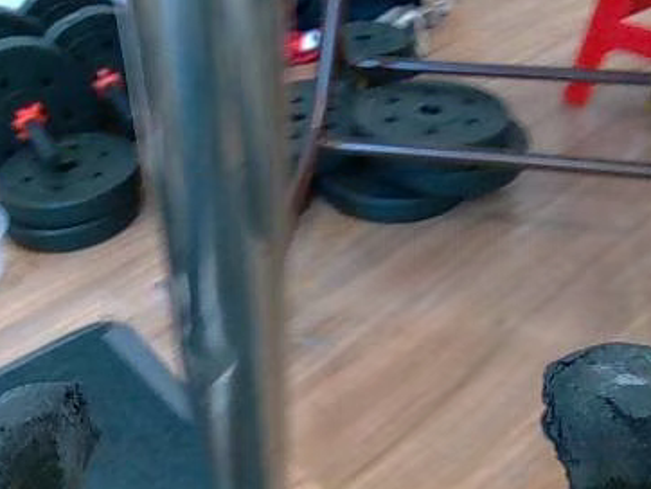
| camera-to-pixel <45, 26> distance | 1145 millimetres |
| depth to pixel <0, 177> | 956 millimetres |
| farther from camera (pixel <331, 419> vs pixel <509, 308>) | pixel <509, 308> |
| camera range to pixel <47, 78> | 1003 millimetres |
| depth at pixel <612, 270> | 882 millimetres |
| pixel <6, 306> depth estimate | 845 millimetres |
